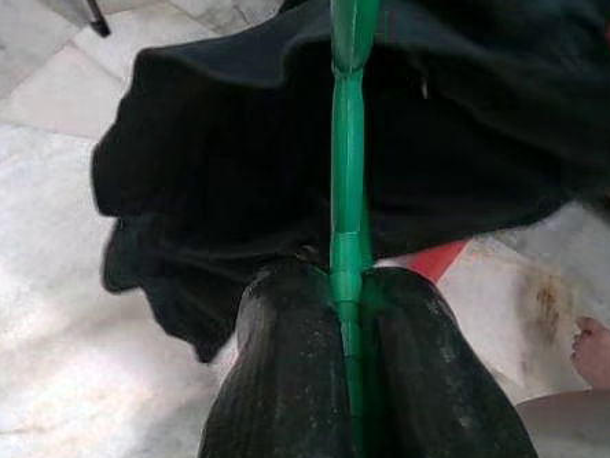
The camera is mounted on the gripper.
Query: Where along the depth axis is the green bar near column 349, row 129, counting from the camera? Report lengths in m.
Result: Close to 0.108 metres.
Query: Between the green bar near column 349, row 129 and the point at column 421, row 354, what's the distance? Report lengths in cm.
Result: Approximately 5.5 centimetres.
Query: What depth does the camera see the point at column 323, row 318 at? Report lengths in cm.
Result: Approximately 7.1 centimetres.
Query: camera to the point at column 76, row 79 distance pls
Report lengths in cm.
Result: About 97.9 centimetres.
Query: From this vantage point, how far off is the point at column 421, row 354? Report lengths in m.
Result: Around 0.065 metres.
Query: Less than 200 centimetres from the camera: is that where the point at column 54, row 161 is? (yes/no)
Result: Yes.
